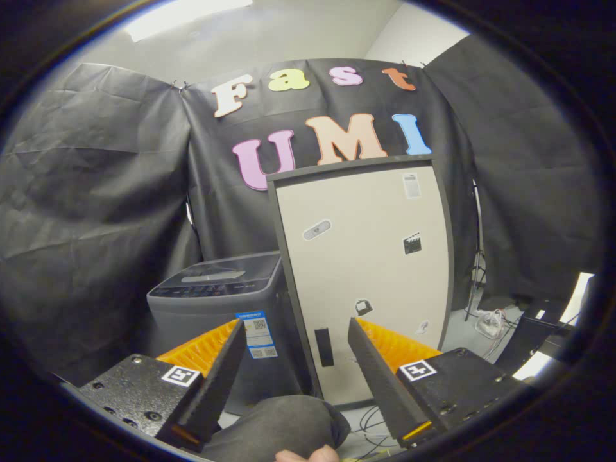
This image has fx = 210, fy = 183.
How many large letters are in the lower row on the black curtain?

Three letters

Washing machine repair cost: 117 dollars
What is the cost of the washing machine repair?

117 dollars

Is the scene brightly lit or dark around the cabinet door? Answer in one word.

Bright

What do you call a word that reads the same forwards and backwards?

A palindrome

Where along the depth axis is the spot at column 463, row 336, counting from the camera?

15.2 inches

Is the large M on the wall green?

No, the large M is orange.

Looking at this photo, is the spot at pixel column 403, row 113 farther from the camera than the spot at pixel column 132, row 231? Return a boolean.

True

